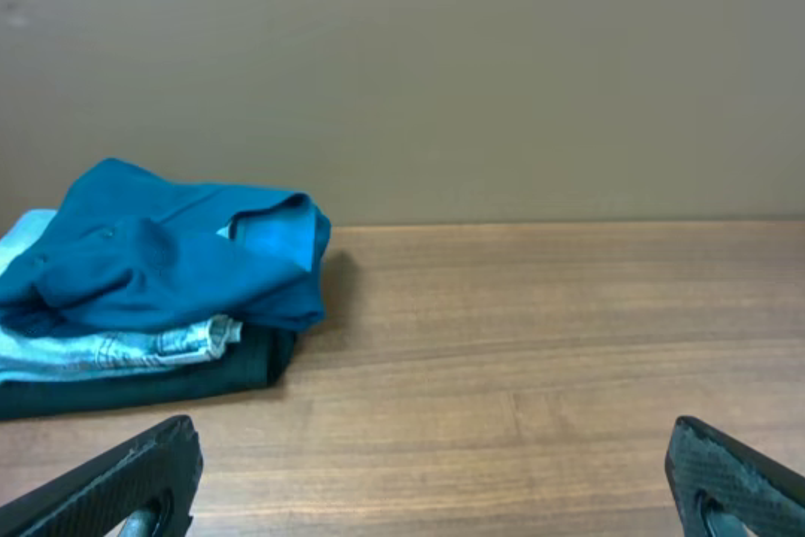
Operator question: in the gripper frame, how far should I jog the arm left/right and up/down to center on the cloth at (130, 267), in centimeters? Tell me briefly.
You'd move 23.6 centimeters left and 8.8 centimeters down.
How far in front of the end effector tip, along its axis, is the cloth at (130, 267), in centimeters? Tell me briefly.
About 26.0 centimeters along the axis.
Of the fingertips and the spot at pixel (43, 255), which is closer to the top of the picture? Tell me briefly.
The spot at pixel (43, 255) is nearer the top of the picture than the fingertips.
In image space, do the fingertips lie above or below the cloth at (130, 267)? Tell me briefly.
In the image, the fingertips are below the cloth at (130, 267).
